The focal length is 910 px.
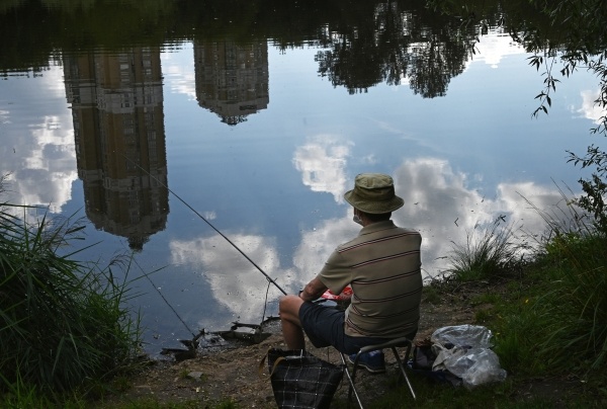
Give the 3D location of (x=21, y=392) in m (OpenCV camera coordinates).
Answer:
(-1.42, 0.94, 4.56)

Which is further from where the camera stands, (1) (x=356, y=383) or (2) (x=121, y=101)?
(2) (x=121, y=101)

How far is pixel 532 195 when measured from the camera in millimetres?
9586

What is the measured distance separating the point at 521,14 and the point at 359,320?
263 cm

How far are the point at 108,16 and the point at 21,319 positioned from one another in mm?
23798

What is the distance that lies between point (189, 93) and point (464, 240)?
9.03m

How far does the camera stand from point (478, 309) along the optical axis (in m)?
5.96

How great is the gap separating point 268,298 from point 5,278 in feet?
9.23

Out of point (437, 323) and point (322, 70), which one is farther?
point (322, 70)

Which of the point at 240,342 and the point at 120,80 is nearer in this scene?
the point at 240,342

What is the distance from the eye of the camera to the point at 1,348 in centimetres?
473

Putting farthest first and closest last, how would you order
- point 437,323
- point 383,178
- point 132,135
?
point 132,135 → point 437,323 → point 383,178

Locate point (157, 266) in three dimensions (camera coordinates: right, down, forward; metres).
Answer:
(-1.27, 0.54, 7.89)

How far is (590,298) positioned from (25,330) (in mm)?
2839

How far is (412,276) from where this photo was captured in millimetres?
4031

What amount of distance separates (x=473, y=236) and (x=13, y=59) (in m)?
15.0

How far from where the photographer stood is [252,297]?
720cm

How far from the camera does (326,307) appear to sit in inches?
173

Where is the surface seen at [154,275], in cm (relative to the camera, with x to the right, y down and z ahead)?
(-126, 60, 764)

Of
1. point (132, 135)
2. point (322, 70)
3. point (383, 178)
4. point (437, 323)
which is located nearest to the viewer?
point (383, 178)

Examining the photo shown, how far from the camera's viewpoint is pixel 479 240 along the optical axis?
7.85 meters

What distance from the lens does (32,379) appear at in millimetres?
4746

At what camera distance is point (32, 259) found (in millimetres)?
4898
